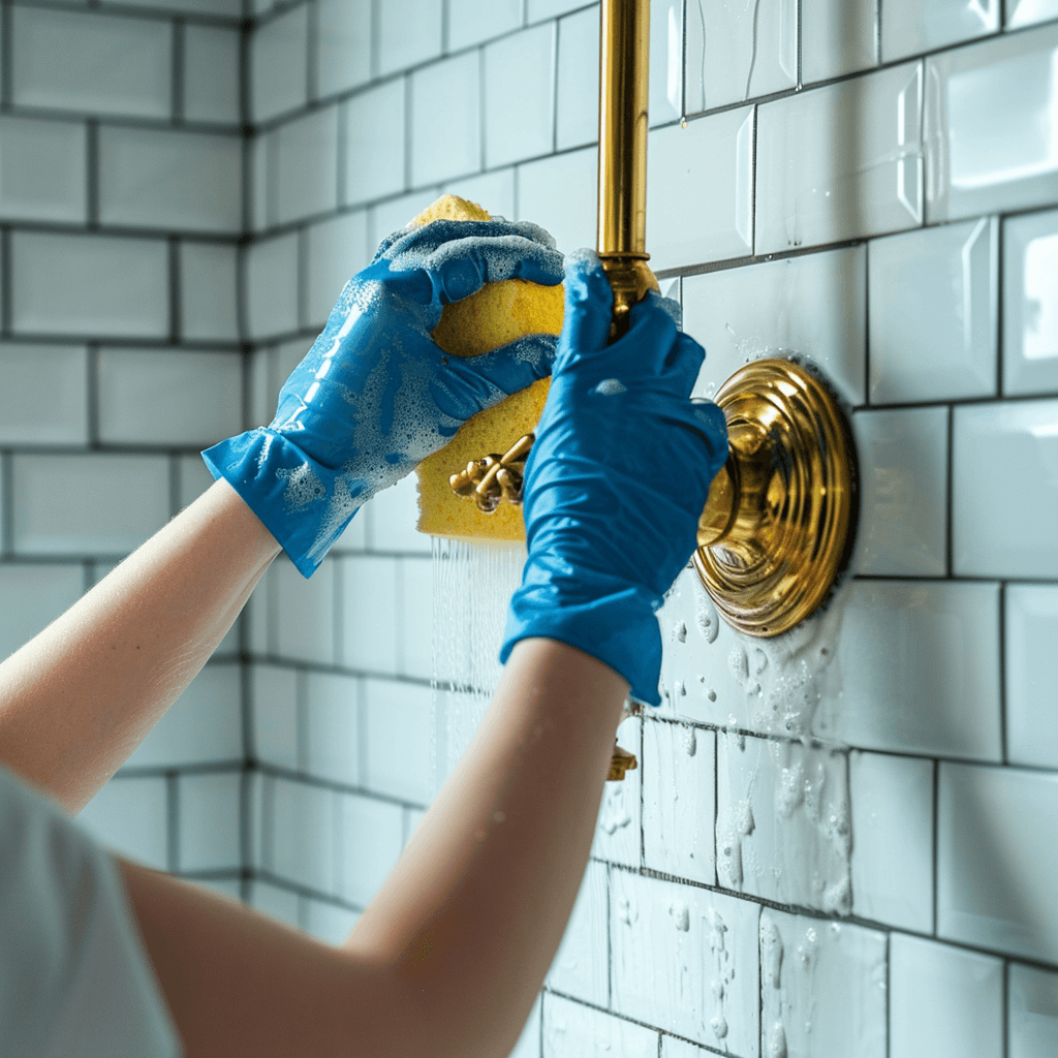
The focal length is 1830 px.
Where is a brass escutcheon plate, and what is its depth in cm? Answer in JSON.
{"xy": [779, 500], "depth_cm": 87.0}
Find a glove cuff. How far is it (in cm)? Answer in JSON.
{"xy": [289, 493], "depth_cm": 92.4}
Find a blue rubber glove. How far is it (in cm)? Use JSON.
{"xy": [614, 479], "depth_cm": 78.1}
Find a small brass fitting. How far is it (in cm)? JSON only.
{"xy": [494, 476], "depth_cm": 82.2}
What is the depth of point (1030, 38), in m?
0.79
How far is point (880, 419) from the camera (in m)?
0.85
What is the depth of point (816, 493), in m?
0.86
